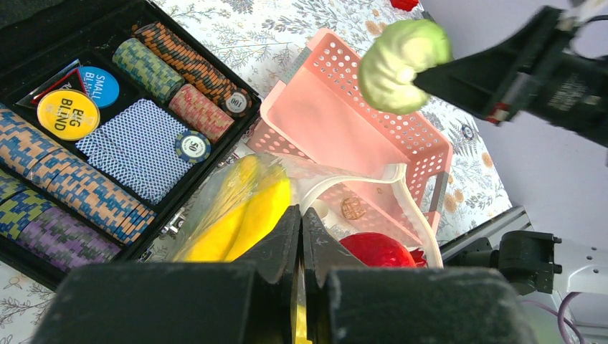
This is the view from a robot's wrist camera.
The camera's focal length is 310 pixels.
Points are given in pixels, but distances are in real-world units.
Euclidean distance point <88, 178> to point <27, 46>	14.4 cm.
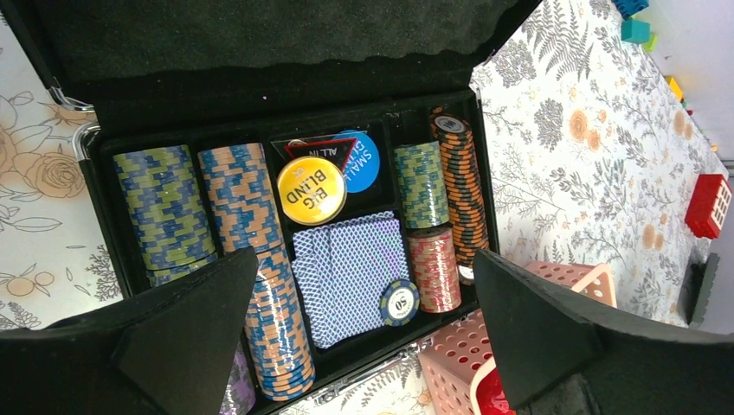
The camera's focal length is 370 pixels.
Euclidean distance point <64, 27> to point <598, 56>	55.4 cm.
